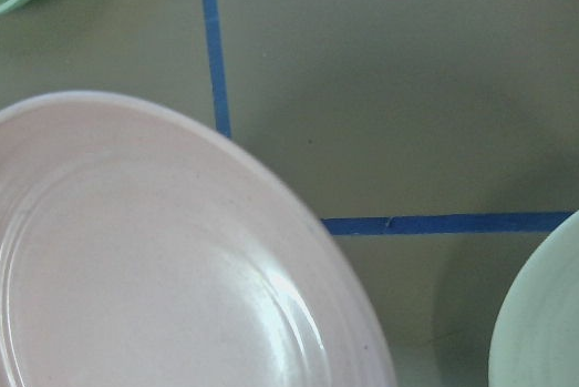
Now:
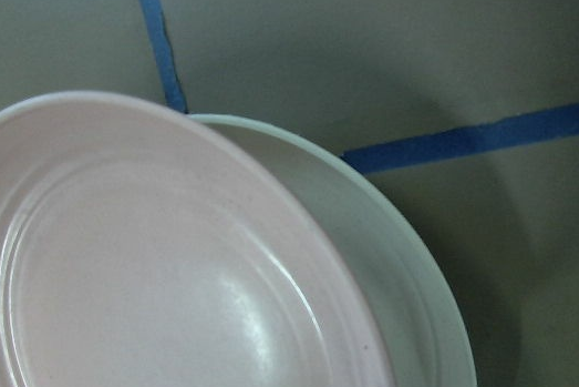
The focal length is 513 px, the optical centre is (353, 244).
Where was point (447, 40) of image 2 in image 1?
out of view
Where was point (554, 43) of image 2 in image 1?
out of view
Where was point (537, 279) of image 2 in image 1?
out of view
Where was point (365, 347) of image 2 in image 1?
moved
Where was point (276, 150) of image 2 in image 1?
out of view
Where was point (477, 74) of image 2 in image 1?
out of view
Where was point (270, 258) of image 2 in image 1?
moved
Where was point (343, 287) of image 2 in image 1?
moved
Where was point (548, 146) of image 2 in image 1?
out of view
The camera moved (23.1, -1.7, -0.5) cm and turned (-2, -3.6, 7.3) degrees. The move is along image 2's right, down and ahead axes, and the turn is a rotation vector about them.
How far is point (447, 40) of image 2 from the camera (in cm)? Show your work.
Same point in image 1: out of view, so can't triangulate
Depth ≈ 17.2 cm
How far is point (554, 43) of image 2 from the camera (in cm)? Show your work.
Same point in image 1: out of view, so can't triangulate
Depth ≈ 16.0 cm
